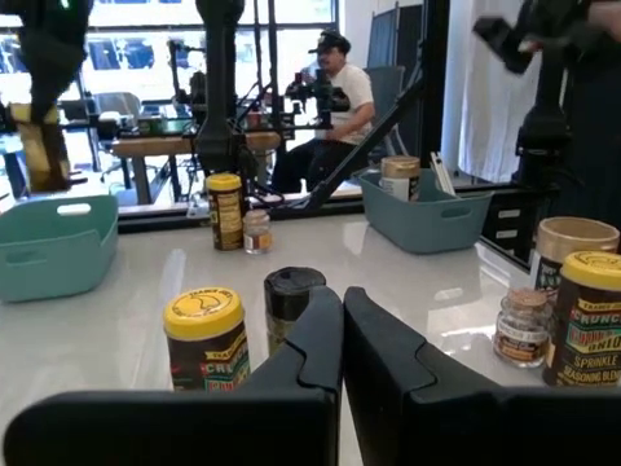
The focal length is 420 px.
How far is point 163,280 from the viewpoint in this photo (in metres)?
0.573

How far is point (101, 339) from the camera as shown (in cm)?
44.7

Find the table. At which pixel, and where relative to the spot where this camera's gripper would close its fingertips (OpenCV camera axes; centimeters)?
[308,275], offset (-0.9, 1.2, 20.5)

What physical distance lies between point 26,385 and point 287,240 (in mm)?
413

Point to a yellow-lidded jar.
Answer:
[205,339]

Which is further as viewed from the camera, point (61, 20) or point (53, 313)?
point (53, 313)

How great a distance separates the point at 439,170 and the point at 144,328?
573mm

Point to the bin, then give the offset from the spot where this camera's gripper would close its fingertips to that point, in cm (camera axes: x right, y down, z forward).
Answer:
(43, 247), offset (-31.9, -0.3, 36.7)

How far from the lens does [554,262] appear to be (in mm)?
384

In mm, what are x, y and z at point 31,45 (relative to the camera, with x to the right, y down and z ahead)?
(-285, -191, 416)

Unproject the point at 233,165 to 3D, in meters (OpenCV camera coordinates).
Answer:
(-0.130, -0.114, 0.703)

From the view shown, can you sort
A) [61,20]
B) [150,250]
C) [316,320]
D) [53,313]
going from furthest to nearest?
[150,250] > [53,313] > [61,20] > [316,320]

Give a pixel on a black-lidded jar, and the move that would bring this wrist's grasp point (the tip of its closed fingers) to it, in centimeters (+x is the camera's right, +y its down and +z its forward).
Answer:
(293, 295), offset (-1.9, 2.4, 18.1)

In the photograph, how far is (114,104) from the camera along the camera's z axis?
91.01 inches

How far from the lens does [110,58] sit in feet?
10.265

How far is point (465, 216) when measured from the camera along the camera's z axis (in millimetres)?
637

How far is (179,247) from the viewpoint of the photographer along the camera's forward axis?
0.673 m

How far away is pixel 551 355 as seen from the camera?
1.208ft

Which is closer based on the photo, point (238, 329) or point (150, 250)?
point (238, 329)

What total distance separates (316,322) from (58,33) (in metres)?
0.484

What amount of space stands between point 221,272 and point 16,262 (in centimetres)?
25.0
